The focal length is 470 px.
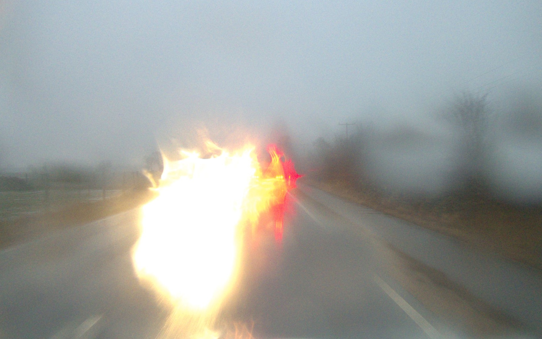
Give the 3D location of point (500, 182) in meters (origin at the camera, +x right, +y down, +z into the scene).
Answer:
(6.77, 0.37, 13.80)

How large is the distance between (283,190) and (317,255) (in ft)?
41.1

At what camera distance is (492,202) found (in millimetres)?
14064

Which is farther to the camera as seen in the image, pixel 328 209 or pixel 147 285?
pixel 328 209

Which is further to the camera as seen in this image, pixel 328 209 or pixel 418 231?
pixel 328 209

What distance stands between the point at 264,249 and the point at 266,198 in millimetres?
2190

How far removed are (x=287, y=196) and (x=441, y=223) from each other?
8.03m

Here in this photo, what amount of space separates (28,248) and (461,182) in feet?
48.4

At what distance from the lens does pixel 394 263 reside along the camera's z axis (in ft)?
27.2

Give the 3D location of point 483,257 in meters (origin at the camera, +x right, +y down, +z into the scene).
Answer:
(4.23, 1.67, 9.32)

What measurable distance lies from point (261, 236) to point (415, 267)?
13393mm

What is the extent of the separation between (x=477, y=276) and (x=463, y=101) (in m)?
19.5

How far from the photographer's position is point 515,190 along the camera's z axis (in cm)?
1369

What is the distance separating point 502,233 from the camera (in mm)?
12168

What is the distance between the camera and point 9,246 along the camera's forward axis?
1068cm

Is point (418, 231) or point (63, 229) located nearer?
point (418, 231)

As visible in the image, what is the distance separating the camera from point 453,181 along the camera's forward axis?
16.9m

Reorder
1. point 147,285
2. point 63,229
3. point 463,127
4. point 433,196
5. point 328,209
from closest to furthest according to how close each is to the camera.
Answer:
point 147,285
point 63,229
point 433,196
point 328,209
point 463,127

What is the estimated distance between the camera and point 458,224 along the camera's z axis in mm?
14500

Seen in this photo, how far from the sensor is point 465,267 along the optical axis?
8.24 meters

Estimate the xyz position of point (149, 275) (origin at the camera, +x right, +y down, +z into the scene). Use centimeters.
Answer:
(-176, 147, 684)

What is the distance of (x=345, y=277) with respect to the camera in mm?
6760

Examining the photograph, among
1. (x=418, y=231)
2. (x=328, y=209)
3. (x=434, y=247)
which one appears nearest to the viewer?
(x=434, y=247)
